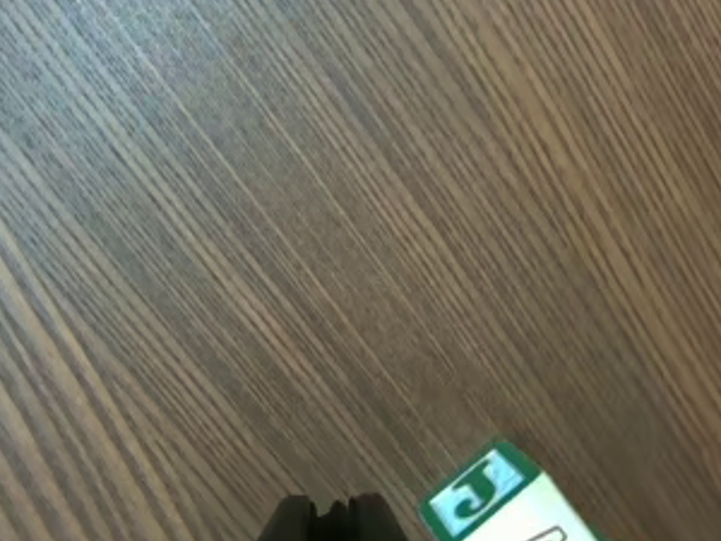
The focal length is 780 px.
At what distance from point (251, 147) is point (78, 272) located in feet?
0.173

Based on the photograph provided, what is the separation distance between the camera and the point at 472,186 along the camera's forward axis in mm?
207

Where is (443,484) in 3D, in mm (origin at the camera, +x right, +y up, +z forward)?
(22, -57, 210)

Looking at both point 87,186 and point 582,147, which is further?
point 582,147

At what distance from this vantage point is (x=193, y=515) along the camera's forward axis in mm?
198

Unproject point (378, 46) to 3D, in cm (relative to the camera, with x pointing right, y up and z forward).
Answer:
(0.4, 5.7, 20.0)

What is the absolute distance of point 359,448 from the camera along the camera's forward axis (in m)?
0.205

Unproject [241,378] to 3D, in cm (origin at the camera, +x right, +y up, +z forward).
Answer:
(-3.0, -2.7, 19.8)

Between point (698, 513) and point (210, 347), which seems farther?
point (698, 513)

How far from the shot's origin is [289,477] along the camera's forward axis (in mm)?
202

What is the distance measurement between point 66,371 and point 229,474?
0.159ft

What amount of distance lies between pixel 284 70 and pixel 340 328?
67mm

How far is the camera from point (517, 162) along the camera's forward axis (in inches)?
8.23

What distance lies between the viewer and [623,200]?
0.215 m

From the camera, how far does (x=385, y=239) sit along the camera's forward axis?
20.4 centimetres

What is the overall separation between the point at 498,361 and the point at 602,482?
0.152ft

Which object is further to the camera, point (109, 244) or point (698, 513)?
point (698, 513)

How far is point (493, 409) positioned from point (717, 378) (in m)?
0.067

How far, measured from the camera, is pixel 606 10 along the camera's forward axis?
211mm

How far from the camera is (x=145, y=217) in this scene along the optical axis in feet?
0.629

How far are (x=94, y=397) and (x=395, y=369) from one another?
0.251ft
